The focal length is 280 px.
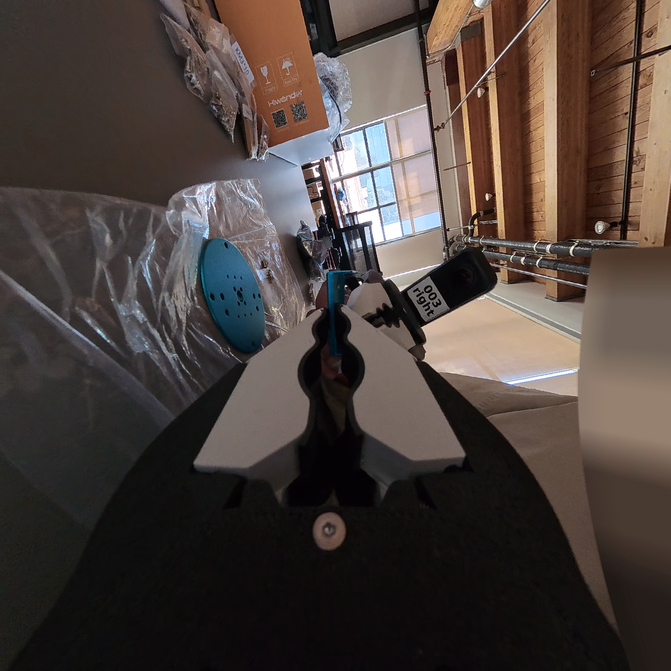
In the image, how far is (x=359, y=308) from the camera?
17.8 centimetres

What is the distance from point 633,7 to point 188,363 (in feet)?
13.965

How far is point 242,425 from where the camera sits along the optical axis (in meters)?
0.073

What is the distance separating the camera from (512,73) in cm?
378.2

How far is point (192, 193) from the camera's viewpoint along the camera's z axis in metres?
0.149

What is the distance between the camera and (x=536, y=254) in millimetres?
3738

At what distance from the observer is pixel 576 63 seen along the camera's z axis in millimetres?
2763

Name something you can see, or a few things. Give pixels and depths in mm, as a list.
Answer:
- bracket [334,316]: 135 mm
- teal round plate [232,296]: 187 mm

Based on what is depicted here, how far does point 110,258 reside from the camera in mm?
92

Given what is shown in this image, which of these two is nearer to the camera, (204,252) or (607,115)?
(204,252)

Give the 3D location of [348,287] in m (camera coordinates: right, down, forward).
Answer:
(0.011, -0.040, 0.235)

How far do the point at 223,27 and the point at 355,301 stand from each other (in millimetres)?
276

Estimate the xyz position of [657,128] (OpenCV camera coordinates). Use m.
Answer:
(2.351, -1.508, 2.053)

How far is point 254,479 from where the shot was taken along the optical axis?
6.2 centimetres

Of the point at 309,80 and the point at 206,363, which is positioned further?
the point at 309,80

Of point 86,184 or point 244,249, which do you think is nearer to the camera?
point 86,184

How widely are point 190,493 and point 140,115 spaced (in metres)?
0.174

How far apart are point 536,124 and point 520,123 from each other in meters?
0.360
